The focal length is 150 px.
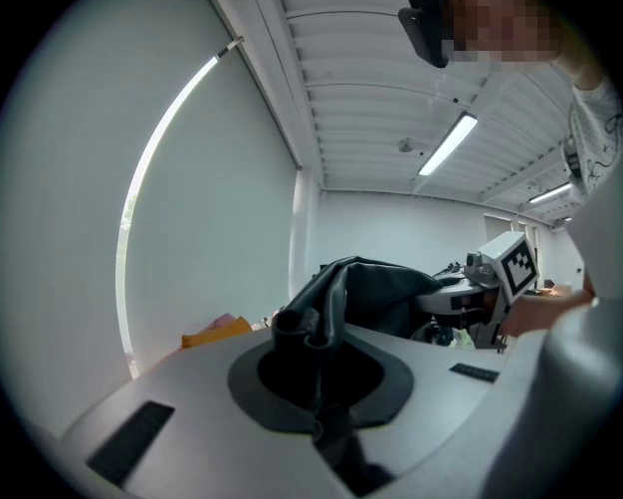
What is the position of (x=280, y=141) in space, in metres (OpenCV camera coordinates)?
(-0.349, -1.194, 1.435)

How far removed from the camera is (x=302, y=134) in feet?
5.14

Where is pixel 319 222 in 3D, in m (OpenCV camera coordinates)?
(0.172, -0.549, 3.014)

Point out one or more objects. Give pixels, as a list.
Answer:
- dark fabric (376, 292)

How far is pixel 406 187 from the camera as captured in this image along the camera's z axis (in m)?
2.64

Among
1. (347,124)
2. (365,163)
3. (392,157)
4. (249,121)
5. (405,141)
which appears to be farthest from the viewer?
(365,163)

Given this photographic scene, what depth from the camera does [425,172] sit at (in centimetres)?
170.2

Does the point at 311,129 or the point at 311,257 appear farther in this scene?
the point at 311,257

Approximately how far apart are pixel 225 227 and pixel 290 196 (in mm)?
1203

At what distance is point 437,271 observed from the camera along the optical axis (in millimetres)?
2487

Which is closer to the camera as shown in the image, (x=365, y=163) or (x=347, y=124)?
(x=347, y=124)

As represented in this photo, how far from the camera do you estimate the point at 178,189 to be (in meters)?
0.50

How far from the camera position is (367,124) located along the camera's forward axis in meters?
1.49

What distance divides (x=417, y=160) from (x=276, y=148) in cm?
219.7

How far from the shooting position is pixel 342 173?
2682 millimetres

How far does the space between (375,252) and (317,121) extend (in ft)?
7.82

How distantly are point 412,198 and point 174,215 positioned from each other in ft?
11.84

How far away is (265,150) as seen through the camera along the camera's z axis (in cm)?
116.8
